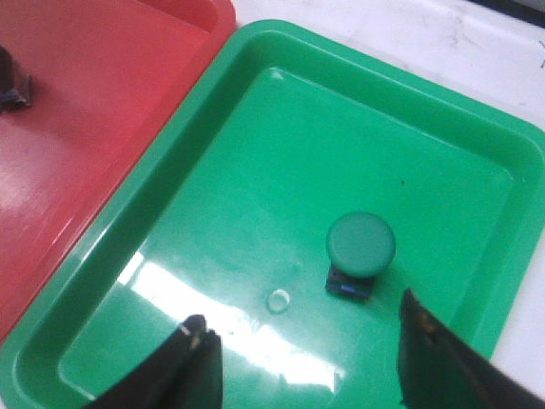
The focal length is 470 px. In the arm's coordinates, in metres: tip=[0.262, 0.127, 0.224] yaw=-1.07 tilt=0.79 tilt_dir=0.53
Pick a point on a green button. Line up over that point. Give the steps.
Green button: at (360, 243)
Going straight down, the gripper lands at: (317, 397)
Gap right in the image ≈ 0.026 m
Gap up in the image ≈ 0.073 m
Image right, in the arm's axes = (cos(yaw), sin(yaw)) = (cos(-1.07), sin(-1.07)) = (0.480, -0.877)
Image up, in the arm's axes = (-sin(yaw), cos(yaw)) = (0.877, 0.480)
Move = gap right · image right + gap up · image up = 0.026 · (0.480, -0.877) + 0.073 · (0.877, 0.480) = (0.077, 0.012) m
Goal = tip + move = (0.262, 0.127) + (0.077, 0.012) = (0.339, 0.139) m
Distance to move = √(0.077² + 0.012²) = 0.078 m
Lined up before moving (within 0.02 m)? 0.078 ≥ 0.02, so no
